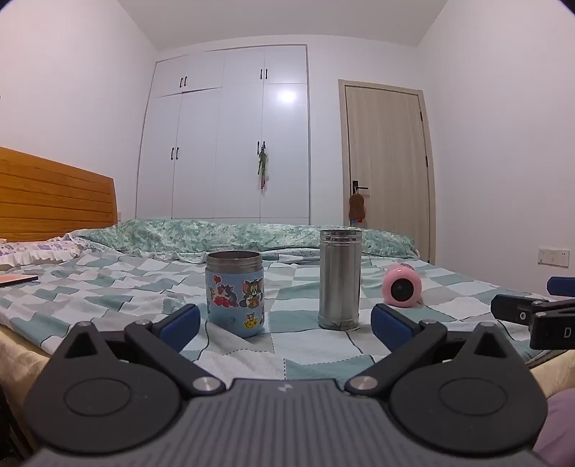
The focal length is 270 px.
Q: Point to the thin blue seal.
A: I don't see the thin blue seal anywhere in the frame.
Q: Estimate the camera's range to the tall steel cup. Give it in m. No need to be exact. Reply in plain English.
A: The tall steel cup sits about 0.4 m away.
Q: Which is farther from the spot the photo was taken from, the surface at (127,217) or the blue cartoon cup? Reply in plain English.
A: Probably the surface at (127,217).
